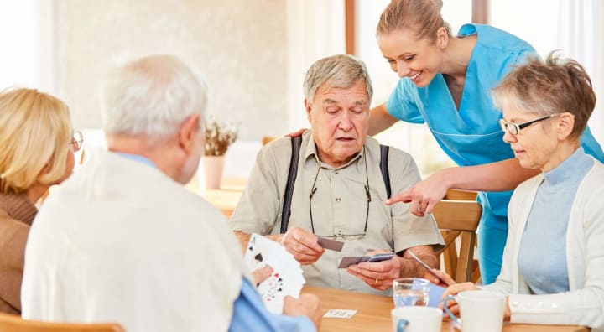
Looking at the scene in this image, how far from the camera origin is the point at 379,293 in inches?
98.1

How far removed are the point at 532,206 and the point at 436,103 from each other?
29.6 inches

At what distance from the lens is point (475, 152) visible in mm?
2787

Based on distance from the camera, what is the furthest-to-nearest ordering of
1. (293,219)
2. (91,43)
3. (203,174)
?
(91,43)
(203,174)
(293,219)

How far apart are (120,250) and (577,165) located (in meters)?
1.22

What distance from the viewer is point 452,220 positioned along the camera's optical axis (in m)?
2.72

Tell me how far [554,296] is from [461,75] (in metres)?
1.07

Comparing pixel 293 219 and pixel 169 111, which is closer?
pixel 169 111

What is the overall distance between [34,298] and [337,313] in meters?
0.78

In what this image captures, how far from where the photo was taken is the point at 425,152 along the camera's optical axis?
204 inches

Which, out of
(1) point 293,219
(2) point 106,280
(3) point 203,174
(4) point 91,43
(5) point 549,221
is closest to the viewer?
(2) point 106,280

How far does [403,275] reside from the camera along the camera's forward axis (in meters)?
2.29

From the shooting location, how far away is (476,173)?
7.95 feet

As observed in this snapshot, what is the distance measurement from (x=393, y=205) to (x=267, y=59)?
3216 mm

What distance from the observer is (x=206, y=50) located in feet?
18.8

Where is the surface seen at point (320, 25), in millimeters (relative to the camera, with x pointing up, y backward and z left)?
(918, -5312, -118)

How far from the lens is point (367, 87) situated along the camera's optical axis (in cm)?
258

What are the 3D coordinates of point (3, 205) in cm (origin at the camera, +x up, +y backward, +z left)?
(-10, -209, 77)

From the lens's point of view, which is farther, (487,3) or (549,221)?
(487,3)

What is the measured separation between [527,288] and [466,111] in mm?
792

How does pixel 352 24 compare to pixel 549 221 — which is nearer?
pixel 549 221

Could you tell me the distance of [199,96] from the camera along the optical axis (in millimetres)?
1504

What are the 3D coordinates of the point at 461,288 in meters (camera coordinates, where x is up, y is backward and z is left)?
(-0.29, -1.95, -0.38)
